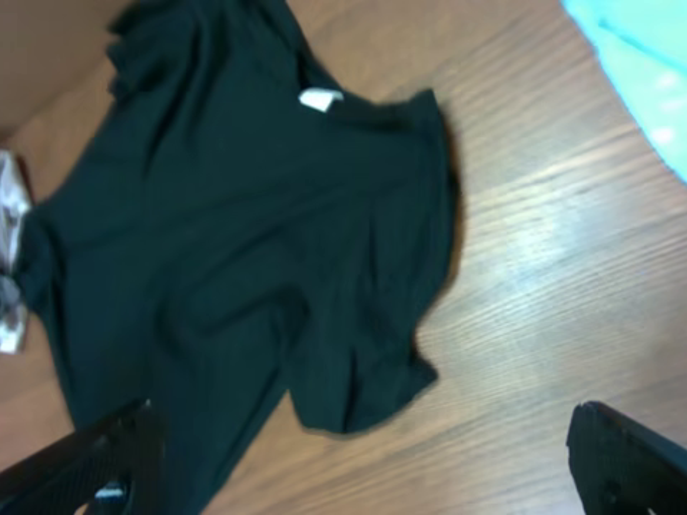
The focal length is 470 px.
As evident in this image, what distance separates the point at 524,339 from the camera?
13.83 inches

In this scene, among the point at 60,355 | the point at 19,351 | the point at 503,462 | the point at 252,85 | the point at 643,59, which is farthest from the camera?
the point at 19,351

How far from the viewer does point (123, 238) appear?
574mm

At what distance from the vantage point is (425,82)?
40.1 centimetres

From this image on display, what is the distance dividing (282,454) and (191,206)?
0.279m

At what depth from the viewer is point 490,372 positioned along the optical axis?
14.27 inches

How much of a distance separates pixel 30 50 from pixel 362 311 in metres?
0.516

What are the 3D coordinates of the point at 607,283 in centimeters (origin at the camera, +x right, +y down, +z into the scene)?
(19.1, 1.9, 32.6)

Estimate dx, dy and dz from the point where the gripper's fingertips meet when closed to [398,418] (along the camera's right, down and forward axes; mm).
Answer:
(44, 104, 303)

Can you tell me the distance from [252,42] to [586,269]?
1.267 feet

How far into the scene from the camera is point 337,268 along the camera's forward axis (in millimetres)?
430

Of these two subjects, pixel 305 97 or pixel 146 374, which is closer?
pixel 305 97

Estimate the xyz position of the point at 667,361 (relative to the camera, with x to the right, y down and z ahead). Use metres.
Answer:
(0.223, 0.071, 0.306)

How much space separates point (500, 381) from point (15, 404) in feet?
2.188

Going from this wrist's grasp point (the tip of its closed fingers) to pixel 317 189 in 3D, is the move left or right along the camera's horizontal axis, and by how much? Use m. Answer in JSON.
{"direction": "left", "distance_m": 0.029}

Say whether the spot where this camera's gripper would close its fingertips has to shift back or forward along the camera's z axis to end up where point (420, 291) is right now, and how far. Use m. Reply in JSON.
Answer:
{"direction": "forward", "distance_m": 0.295}

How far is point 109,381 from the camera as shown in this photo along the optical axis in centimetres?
57.3

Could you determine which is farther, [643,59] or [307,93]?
[307,93]

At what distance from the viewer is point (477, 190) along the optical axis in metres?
0.375

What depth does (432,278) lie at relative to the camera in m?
0.385

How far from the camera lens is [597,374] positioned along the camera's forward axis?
32.6 centimetres

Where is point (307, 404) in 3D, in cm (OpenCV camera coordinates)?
(-3.4, 13.8, 43.9)

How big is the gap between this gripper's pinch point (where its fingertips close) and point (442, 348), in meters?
0.300

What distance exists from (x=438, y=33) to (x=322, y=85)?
0.115 metres

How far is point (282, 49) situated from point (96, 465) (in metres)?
0.452

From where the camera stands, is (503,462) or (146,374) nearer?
(503,462)

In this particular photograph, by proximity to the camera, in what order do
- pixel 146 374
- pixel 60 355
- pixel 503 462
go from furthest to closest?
1. pixel 60 355
2. pixel 146 374
3. pixel 503 462
